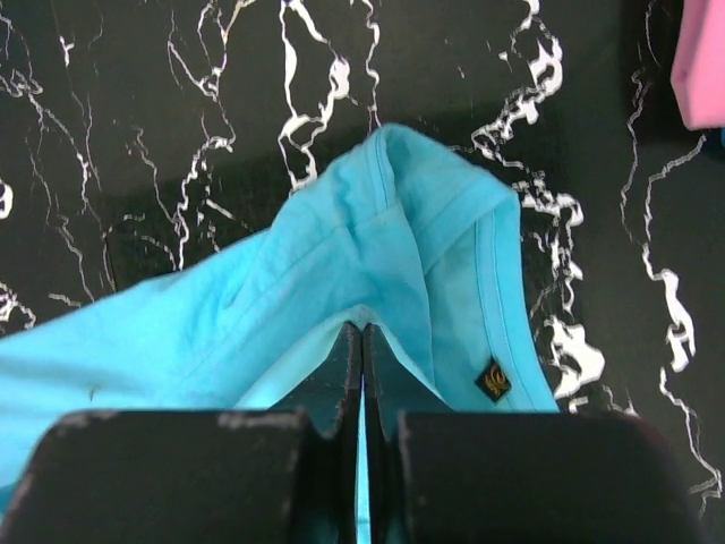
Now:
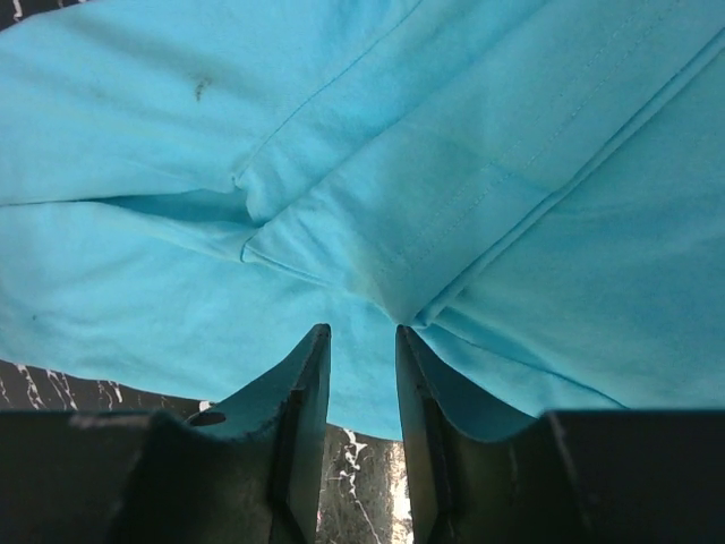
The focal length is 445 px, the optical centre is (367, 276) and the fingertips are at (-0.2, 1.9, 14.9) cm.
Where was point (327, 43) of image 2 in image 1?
[183, 353]
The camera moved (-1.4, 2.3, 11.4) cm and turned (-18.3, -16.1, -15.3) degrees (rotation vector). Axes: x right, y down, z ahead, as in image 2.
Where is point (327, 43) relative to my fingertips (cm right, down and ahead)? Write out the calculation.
Match in image 1: (183, 353)
Lens distortion: small
Without the rotation = (183, 353) rotated by (18.3, 16.1, 15.3) degrees = (322, 178)
Parallax in y = 178 − 43 = 135 px
Pixels from centre = 178 − 276 = -98 px
Depth = (focal length × move down − pixels from centre × move ahead) ÷ parallax = (445 × 2.3 − (-98) × 11.4) ÷ 135 = (1023.5 − (-1117.2)) ÷ 135 = 2140.7 ÷ 135 = 15.9 cm
Right of the camera = (x − centre x) × depth ÷ focal length = (327 − 367) × 15.9 ÷ 445 = -1.4 cm
Down from the camera = (y − centre y) × depth ÷ focal length = (43 − 276) × 15.9 ÷ 445 = -8.3 cm
From the fingertips = (right, down, depth) − fingertips = (-1.4, -8.3, 15.9) − (-0.2, 1.9, 14.9) = (-1.2, -10.2, 1.0) cm
If I closed now, would that point be between the fingertips? no
